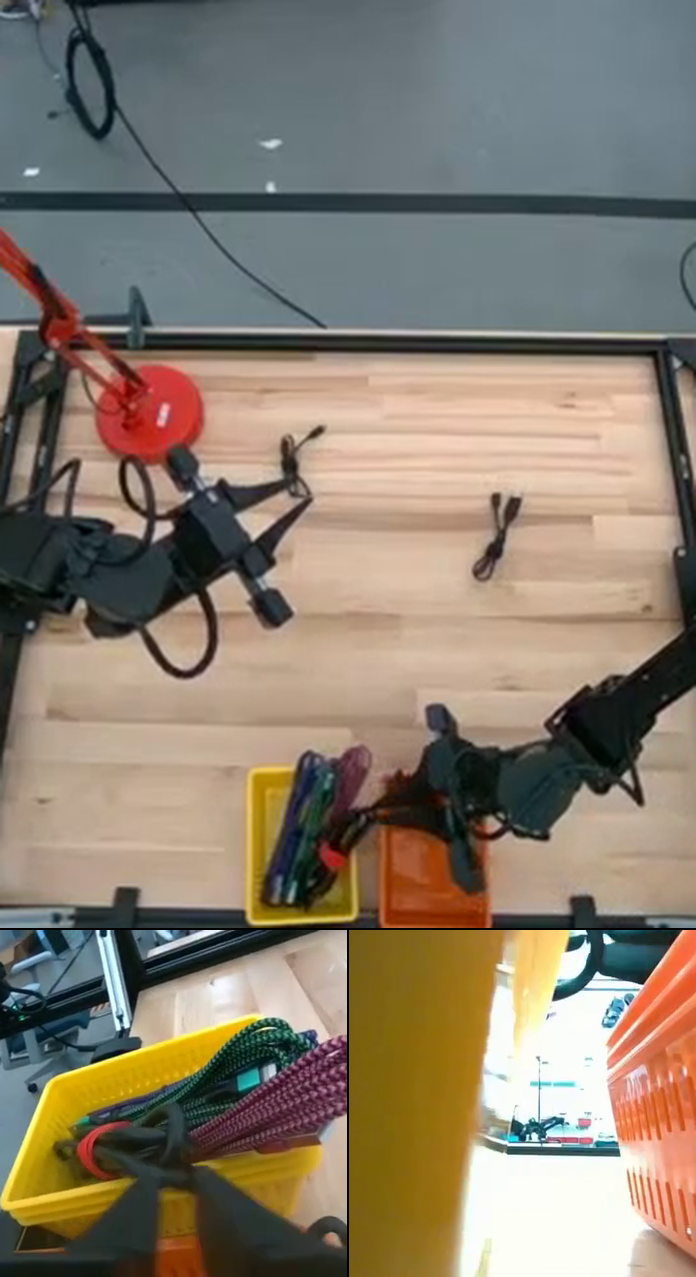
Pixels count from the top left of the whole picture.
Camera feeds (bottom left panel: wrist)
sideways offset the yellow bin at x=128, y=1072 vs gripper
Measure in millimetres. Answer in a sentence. Measured left/right from the fingertips, the yellow bin at x=128, y=1072 sits 23 mm left.
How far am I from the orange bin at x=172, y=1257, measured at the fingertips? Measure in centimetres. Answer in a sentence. The orange bin at x=172, y=1257 lies roughly 3.2 cm from the fingertips.
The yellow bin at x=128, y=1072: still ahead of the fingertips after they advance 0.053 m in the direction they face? Yes.
